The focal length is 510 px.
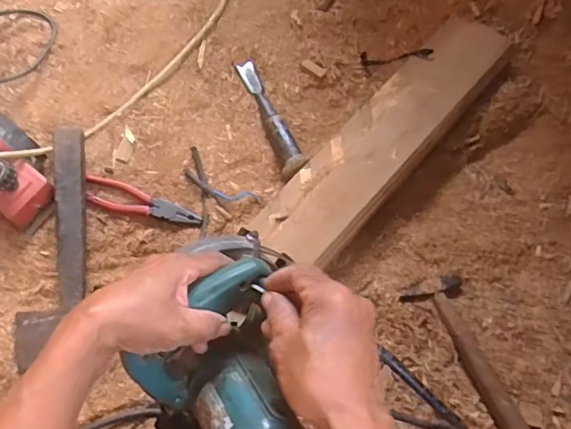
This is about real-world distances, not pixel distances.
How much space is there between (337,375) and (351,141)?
0.458 m

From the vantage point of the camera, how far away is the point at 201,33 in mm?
882

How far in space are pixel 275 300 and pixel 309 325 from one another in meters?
0.062

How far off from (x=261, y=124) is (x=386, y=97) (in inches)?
7.71

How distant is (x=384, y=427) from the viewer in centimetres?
35.1

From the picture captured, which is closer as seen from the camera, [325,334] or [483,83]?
[325,334]

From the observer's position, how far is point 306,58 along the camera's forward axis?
34.01 inches

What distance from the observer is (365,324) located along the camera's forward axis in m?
0.379

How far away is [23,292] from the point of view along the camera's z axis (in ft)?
2.292

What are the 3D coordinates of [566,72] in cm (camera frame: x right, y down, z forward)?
(42.0, -21.4, 79.4)

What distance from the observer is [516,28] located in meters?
0.844

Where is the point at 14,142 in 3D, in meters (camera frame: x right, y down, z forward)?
(-0.417, -0.111, 0.742)

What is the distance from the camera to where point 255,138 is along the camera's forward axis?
801mm

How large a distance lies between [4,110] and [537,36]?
888mm

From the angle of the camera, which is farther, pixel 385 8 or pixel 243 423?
pixel 385 8

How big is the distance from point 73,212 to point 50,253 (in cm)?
8.2

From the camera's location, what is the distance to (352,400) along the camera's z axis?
0.349 metres

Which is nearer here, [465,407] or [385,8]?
[465,407]

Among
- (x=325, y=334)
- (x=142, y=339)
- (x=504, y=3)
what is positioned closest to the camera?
(x=325, y=334)

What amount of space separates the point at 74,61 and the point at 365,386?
763 mm

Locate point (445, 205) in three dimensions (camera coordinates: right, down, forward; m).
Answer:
(0.237, -0.015, 0.782)

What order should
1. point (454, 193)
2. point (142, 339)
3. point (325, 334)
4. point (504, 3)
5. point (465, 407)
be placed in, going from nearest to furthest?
point (325, 334)
point (142, 339)
point (465, 407)
point (454, 193)
point (504, 3)

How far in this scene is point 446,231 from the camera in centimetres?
76.8
